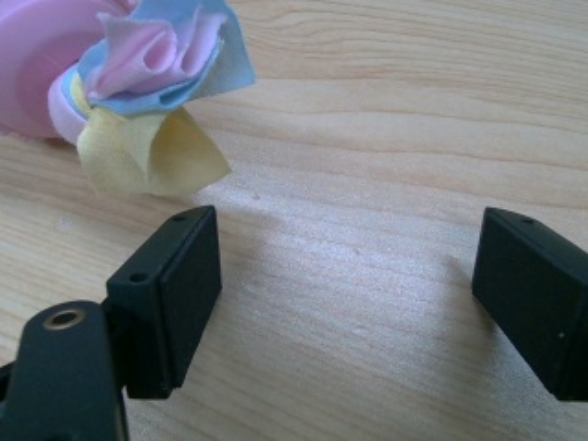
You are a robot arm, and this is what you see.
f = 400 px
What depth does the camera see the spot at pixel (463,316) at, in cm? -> 9.6 cm
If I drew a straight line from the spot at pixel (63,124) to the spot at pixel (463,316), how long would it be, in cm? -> 10.7 cm
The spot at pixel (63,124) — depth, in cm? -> 9.7 cm
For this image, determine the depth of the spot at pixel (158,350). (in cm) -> 6.2 cm
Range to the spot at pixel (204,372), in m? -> 0.094 m
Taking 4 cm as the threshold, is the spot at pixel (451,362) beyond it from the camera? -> Yes
